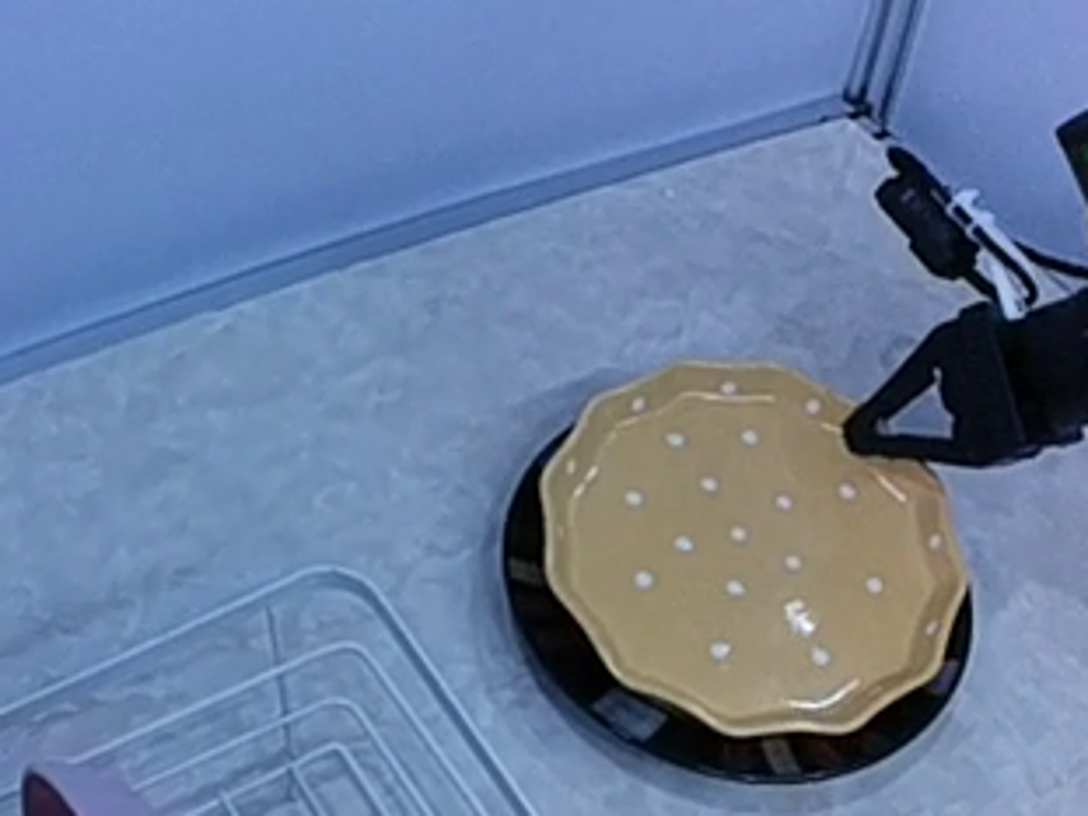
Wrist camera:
width of the yellow dotted plate at (767,579) more than 0.09 metres?
yes
which way does the black plate at (568,660) need to move to get to the yellow dotted plate at (767,579)? left or right?
right
